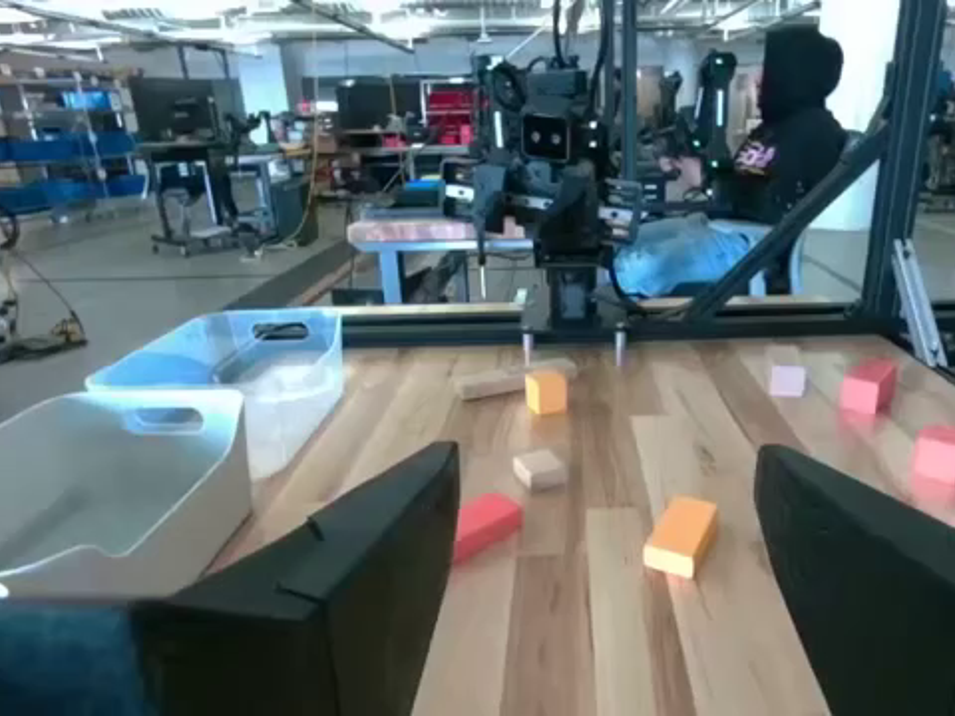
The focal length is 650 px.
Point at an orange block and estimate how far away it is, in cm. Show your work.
Position in the image: (683, 534)
Edge pixels: (656, 523), (706, 548)
Size in the image = sqrt((706 - 656)^2 + (548 - 523)^2) = 56 px
True size ≈ 3.3 cm
Distance from the camera = focal length * true size / size in the image = 650 * 3.3 / 56 = 38.3 cm
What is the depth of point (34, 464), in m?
0.411
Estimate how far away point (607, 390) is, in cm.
61.5
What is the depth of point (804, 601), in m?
0.090
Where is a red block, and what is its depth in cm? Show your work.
Position in the image: (868, 386)
Edge pixels: (842, 387), (894, 387)
Size in the image = 894 - 842 = 52 px
True size ≈ 4.5 cm
Distance from the camera = focal length * true size / size in the image = 650 * 4.5 / 52 = 56.2 cm
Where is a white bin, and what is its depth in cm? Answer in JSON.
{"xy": [86, 504], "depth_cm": 43.8}
